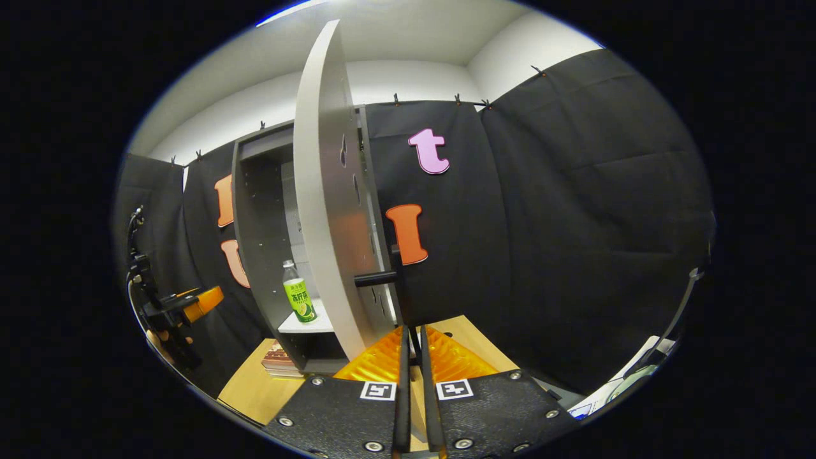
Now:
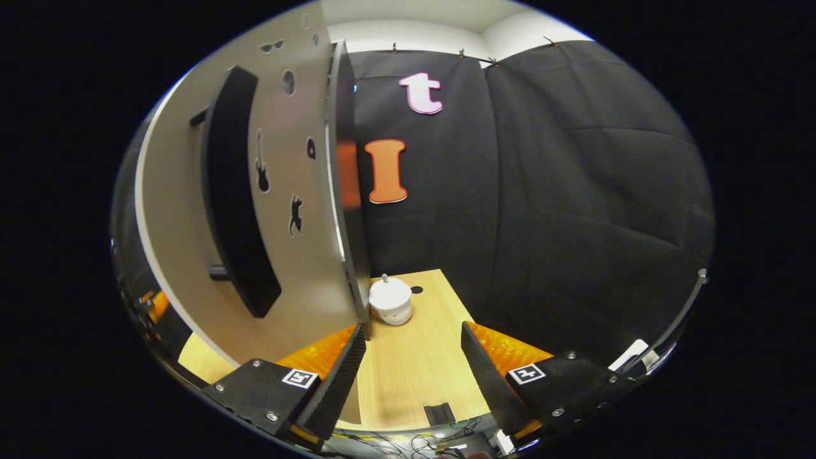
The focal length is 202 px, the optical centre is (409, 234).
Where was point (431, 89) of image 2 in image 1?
[437, 146]
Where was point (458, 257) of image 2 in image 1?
[479, 302]
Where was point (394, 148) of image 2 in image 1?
[412, 212]
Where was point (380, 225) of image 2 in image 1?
[409, 284]
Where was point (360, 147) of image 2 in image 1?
[383, 214]
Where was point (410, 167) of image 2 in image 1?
[428, 228]
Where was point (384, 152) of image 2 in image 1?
[403, 217]
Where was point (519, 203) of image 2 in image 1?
[527, 246]
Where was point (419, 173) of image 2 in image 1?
[436, 232]
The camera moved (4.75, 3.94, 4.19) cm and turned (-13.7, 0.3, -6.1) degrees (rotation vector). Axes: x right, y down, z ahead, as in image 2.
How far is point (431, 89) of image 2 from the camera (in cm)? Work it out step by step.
Same point in image 1: (437, 146)
Lens distortion: too large to triangulate
Estimated depth ≈ 34.5 cm
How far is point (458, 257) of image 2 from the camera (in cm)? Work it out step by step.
Same point in image 1: (479, 302)
Lens distortion: too large to triangulate
Estimated depth ≈ 50.5 cm
